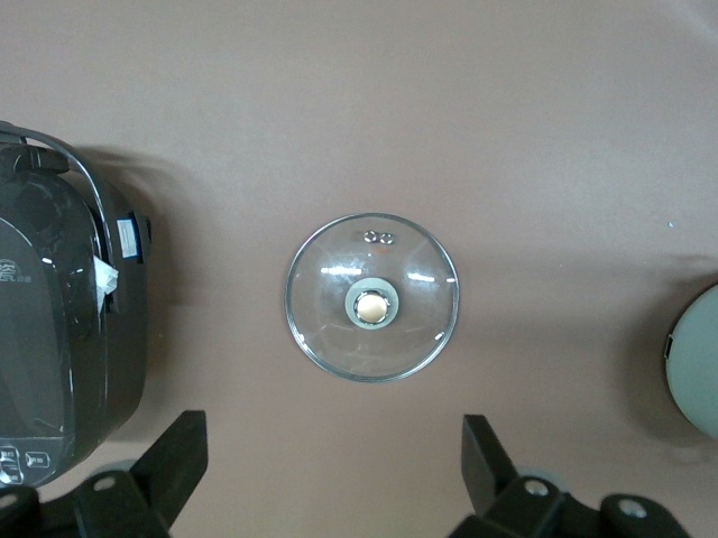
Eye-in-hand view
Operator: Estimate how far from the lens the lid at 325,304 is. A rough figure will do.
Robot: roughly 61 cm
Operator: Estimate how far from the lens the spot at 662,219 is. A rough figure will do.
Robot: roughly 59 cm
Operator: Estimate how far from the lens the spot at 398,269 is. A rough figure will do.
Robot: roughly 60 cm
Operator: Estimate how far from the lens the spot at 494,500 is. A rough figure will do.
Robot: roughly 11 cm
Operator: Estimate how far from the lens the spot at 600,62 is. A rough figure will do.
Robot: roughly 56 cm
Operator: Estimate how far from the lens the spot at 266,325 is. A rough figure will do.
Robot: roughly 61 cm
